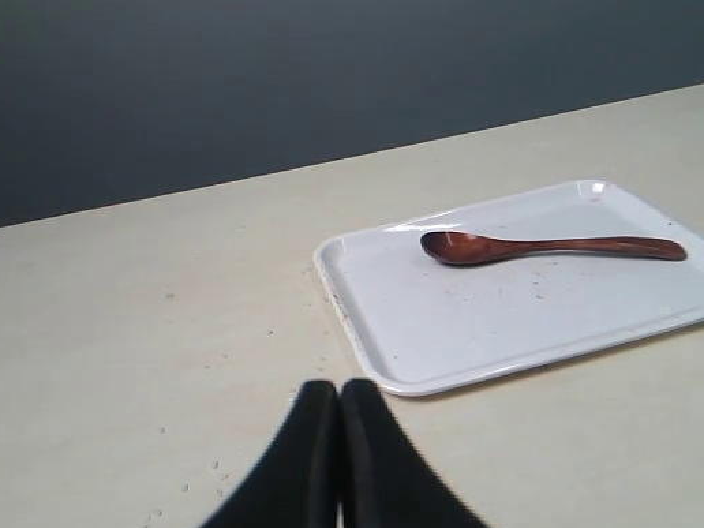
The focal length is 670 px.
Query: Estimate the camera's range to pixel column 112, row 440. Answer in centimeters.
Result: Somewhere near 39.6cm.
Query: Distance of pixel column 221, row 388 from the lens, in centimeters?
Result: Depth: 42.5cm.
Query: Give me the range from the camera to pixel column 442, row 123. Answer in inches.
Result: It's about 38.3in away.
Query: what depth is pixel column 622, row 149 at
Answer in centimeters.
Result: 66.7cm.
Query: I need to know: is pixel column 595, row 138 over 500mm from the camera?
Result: Yep.
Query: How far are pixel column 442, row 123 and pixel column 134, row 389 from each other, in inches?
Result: My estimate is 26.3in.
